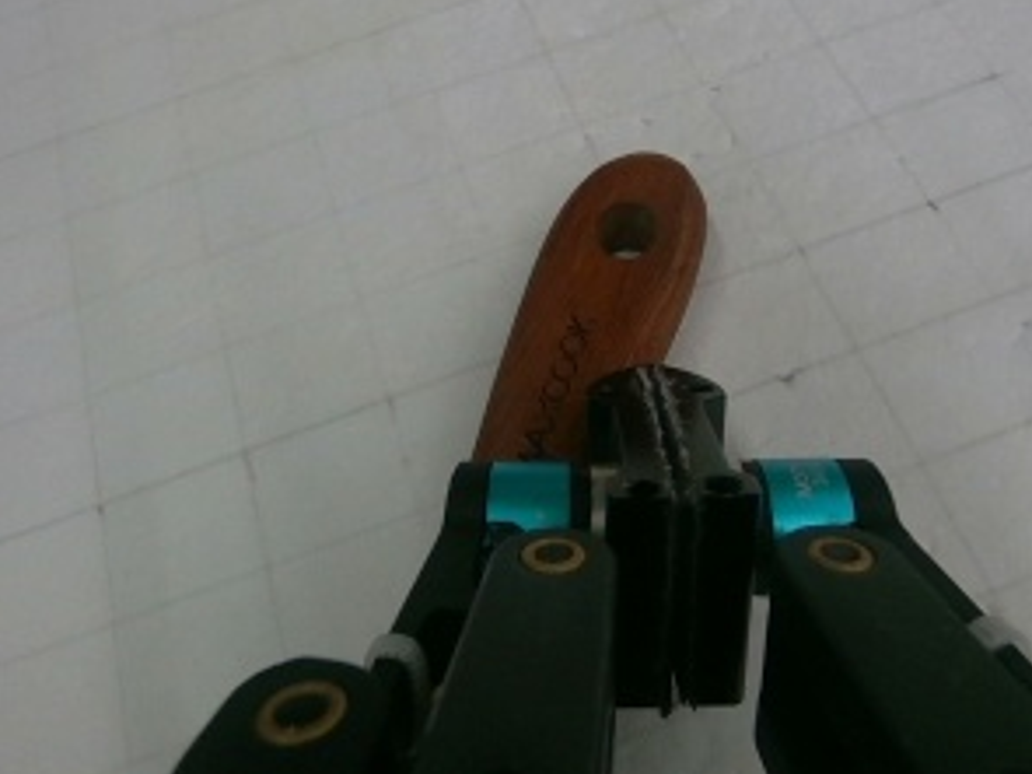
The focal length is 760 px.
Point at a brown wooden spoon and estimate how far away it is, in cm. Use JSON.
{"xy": [610, 292], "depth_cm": 9.8}
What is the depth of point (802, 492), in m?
0.08
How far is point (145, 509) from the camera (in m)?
0.12
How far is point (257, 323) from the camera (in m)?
0.13
